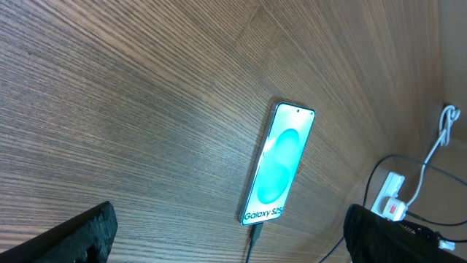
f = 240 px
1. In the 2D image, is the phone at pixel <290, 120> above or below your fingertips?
above
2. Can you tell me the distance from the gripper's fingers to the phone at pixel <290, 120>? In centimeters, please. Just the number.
17.9
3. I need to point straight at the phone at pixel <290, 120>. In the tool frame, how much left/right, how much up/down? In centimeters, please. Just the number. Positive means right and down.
[6.2, 2.9]
